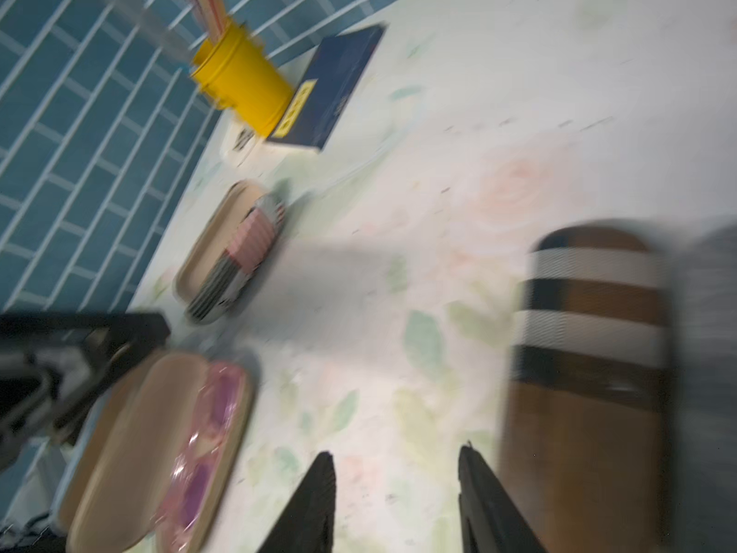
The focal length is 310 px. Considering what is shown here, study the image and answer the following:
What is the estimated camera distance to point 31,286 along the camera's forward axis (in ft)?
1.896

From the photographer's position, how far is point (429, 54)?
13.70 inches

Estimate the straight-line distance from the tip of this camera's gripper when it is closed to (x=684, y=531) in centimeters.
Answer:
10.7

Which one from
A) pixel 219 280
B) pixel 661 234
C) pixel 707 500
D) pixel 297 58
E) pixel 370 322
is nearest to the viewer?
pixel 707 500

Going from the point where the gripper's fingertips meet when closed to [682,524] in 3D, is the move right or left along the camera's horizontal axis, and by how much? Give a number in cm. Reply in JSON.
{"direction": "right", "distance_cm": 10.3}

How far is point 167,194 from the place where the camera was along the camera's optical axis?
0.710m

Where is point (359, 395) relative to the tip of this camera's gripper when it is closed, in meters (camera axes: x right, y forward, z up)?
(-0.014, 0.145, -0.033)

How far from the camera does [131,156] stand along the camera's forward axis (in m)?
0.661

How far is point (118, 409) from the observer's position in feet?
1.020

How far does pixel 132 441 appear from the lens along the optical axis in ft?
0.918

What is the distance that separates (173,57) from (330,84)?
1.572 feet

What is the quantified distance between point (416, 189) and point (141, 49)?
705 millimetres

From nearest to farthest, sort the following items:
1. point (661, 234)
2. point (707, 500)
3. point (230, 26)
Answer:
point (707, 500) → point (661, 234) → point (230, 26)

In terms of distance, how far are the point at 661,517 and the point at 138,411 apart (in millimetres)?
352

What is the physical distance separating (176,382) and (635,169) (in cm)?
39.6

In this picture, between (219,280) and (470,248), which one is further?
(219,280)

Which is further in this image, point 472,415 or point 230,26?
point 230,26

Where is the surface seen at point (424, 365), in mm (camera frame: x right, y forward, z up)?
(41, 216, -59)

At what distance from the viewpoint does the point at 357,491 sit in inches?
8.32

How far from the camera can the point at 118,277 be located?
66.6 cm

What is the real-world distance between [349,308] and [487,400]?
0.138 metres

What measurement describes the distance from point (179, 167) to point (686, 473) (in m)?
0.863

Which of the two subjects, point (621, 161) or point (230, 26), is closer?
point (621, 161)

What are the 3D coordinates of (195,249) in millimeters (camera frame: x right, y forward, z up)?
(-204, 388, 29)

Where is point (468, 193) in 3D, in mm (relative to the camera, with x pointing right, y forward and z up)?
(82, 247, 62)

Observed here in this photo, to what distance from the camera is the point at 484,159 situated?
25.1cm

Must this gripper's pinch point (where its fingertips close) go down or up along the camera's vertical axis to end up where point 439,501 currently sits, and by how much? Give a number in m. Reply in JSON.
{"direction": "down", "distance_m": 0.072}
